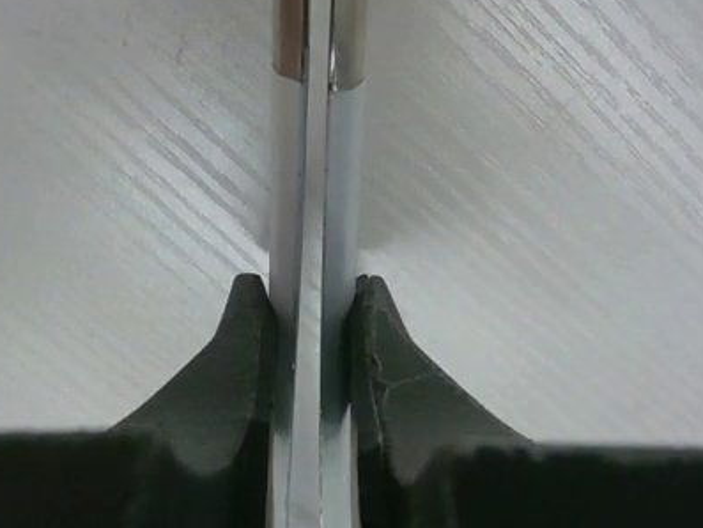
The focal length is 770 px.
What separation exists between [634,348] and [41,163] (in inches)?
5.29

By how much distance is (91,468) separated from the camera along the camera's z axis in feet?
0.11

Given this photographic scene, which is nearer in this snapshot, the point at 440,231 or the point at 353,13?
the point at 353,13

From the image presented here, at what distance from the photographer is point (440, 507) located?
3.5 centimetres

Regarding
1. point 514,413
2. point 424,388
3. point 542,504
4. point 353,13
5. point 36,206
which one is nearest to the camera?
point 542,504

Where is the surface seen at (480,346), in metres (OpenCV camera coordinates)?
(0.029, 0.018, 0.175)

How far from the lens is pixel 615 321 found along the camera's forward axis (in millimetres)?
171

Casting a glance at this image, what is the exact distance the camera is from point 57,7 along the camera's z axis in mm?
140

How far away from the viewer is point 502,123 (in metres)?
0.15

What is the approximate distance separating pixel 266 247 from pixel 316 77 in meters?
0.04

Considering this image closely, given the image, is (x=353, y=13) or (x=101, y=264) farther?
(x=101, y=264)

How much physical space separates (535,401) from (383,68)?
86 millimetres

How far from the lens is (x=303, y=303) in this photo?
0.13 meters

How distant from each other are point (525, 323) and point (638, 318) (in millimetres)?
24

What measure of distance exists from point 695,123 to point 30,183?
0.14 metres

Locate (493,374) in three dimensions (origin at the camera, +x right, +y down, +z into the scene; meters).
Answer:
(0.032, 0.025, 0.178)

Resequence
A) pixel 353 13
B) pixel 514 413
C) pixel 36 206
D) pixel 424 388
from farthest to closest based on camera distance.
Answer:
pixel 514 413 → pixel 36 206 → pixel 353 13 → pixel 424 388

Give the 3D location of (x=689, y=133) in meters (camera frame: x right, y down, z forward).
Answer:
(0.066, -0.026, 0.150)

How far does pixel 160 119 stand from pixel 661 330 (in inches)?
4.59

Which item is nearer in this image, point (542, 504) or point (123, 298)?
point (542, 504)

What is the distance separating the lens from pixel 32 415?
0.19m

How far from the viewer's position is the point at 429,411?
0.08m

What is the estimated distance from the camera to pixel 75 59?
0.475 ft
